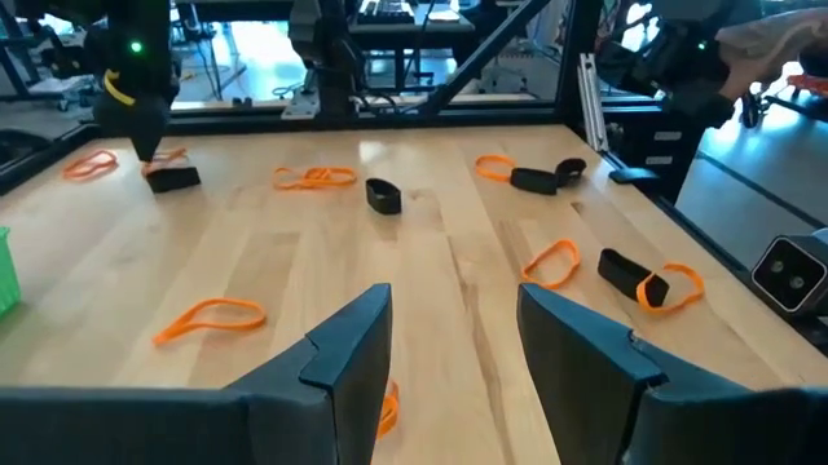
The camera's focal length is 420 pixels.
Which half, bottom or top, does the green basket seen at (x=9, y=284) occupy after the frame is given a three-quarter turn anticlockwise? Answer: top
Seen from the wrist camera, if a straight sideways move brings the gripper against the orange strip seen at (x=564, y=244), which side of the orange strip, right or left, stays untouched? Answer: right
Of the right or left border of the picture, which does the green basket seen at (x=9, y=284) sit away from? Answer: right
